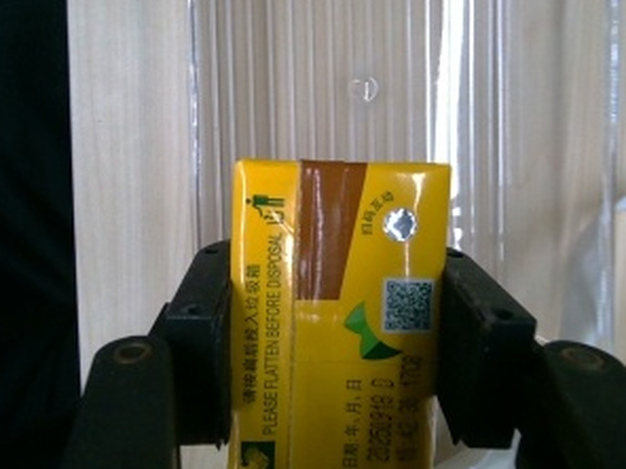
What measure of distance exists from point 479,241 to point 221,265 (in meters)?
0.19

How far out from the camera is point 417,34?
0.795 feet

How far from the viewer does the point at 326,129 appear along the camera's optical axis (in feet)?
0.78

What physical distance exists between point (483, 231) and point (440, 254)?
17.8 cm

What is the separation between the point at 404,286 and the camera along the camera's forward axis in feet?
0.28

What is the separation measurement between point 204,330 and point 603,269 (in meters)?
0.26

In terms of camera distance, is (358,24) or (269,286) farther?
(358,24)

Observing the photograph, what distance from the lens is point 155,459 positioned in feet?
0.16

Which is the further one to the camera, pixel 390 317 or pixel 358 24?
pixel 358 24

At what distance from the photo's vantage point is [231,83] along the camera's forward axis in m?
0.23

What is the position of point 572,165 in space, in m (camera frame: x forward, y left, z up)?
(0.257, -0.139, 0.037)

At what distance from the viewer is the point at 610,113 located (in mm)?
258

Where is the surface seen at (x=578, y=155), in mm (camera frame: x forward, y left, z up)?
(257, -143, 43)

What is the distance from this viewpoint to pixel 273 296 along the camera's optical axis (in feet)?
0.28

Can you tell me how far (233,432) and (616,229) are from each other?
0.838 ft

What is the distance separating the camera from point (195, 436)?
76 mm

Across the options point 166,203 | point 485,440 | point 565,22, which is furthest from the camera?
point 565,22

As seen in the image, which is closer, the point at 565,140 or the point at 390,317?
the point at 390,317

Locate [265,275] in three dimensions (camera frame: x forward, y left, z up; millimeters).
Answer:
(84, 9, -8)

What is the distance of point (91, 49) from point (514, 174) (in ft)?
0.75

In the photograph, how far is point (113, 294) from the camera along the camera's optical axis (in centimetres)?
22.8

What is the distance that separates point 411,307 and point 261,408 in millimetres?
34

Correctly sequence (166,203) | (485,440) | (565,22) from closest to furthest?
(485,440), (166,203), (565,22)
